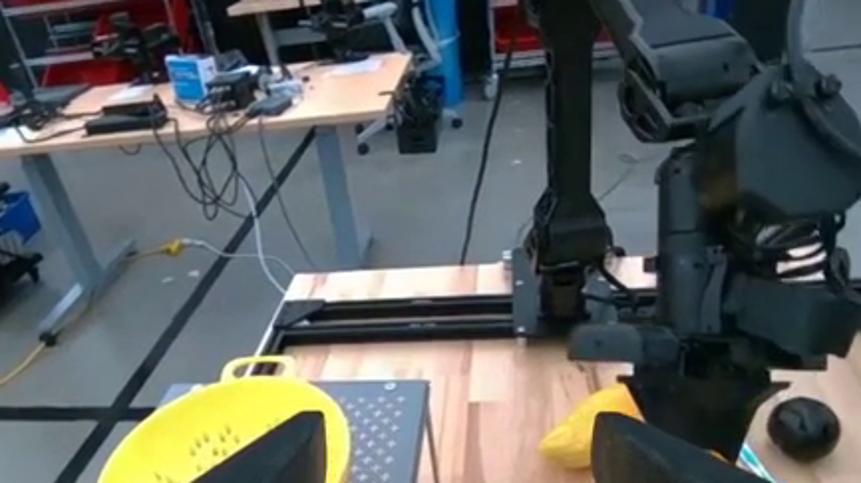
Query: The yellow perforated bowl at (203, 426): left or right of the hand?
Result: left
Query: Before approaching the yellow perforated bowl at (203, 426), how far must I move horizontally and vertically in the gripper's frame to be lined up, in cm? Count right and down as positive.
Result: -14.9, 15.5
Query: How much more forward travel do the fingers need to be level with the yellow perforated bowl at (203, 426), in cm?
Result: 29.6
